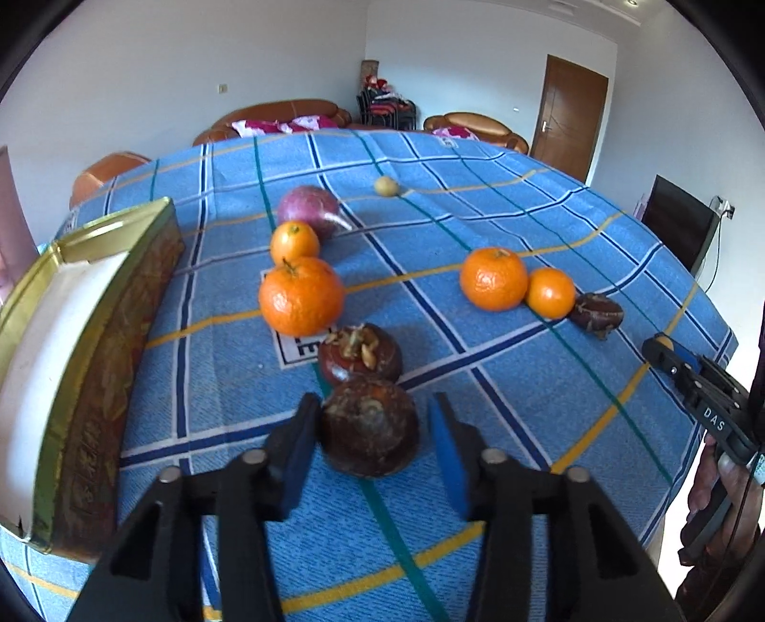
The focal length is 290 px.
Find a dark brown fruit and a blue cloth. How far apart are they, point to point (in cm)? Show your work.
Dark brown fruit: pixel (367, 426), depth ≈ 10.0 cm
Blue cloth: pixel (538, 385), depth ≈ 14.7 cm
Gap in the image plane ≈ 9.6 cm
Depth gap = 14.7 - 10.0 = 4.7 cm
Distance = √(gap in the image plane² + depth gap²) = √(9.6² + 4.7²) = 10.7 cm
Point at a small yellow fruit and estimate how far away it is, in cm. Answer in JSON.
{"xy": [386, 186], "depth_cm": 32.0}
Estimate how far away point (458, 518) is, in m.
0.10
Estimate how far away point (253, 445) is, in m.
0.12
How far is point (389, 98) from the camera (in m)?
2.98
